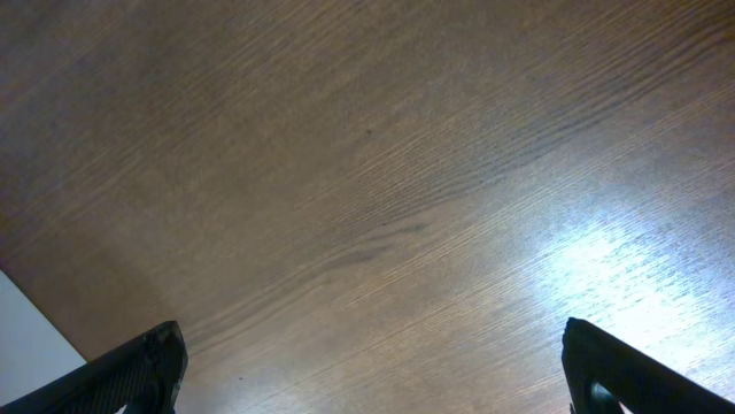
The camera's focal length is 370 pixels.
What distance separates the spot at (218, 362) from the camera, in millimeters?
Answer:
359 mm
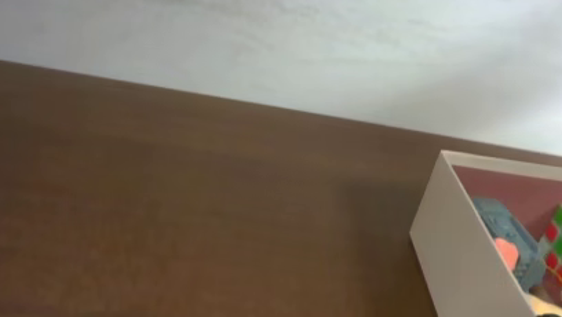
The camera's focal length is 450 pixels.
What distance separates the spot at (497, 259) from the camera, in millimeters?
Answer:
259 mm
